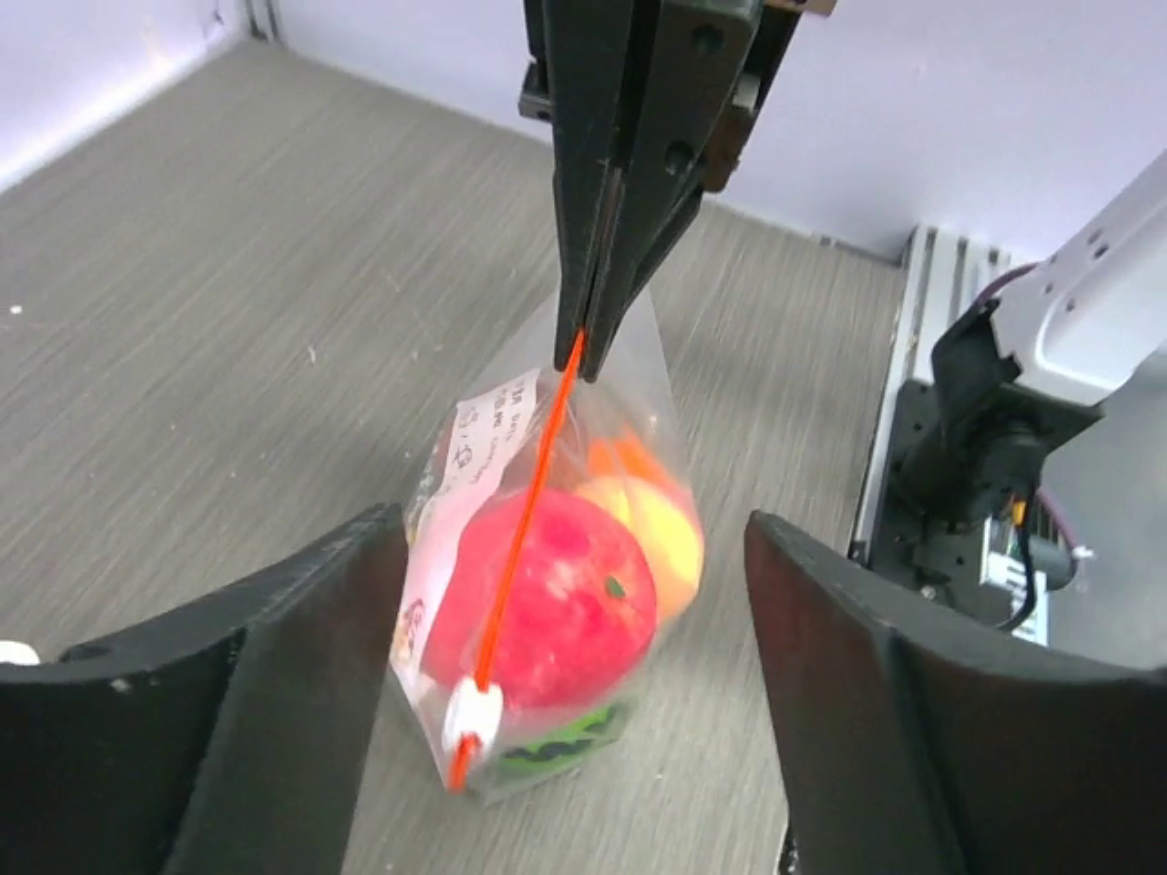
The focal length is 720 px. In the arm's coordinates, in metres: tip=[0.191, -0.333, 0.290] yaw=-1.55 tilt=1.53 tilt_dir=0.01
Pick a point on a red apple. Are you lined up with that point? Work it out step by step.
Red apple: at (580, 606)
Going straight down, the gripper lands at: (550, 642)
Gap right in the picture ≈ 0.008 m
Gap up in the picture ≈ 0.012 m
Picture right, in the arm's axes = (cos(yaw), sin(yaw)) = (cos(-1.55), sin(-1.55)) = (0.021, -1.000)
Picture up, in the arm's axes = (-sin(yaw), cos(yaw)) = (1.000, 0.021)
Move = gap right * picture right + gap up * picture up = 0.008 * (0.021, -1.000) + 0.012 * (1.000, 0.021) = (0.012, -0.008) m
Goal = tip + move = (0.191, -0.333) + (0.012, -0.008) = (0.203, -0.341) m
Length of the move = sqrt(0.012^2 + (-0.008)^2) = 0.014 m
Lined up (within 0.02 m)? 0.014 < 0.02, so yes
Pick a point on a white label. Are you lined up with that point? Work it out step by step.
White label: at (493, 423)
Going straight down, the gripper lands at: (550, 642)
Gap right in the picture ≈ -0.022 m
Gap up in the picture ≈ 0.083 m
Picture right, in the arm's axes = (cos(yaw), sin(yaw)) = (cos(-1.55), sin(-1.55)) = (0.021, -1.000)
Picture up, in the arm's axes = (-sin(yaw), cos(yaw)) = (1.000, 0.021)
Move = gap right * picture right + gap up * picture up = -0.022 * (0.021, -1.000) + 0.083 * (1.000, 0.021) = (0.083, 0.024) m
Goal = tip + move = (0.191, -0.333) + (0.083, 0.024) = (0.274, -0.309) m
Length of the move = sqrt(0.083^2 + 0.024^2) = 0.086 m
Lined up (within 0.02 m)? 0.086 >= 0.02, so no
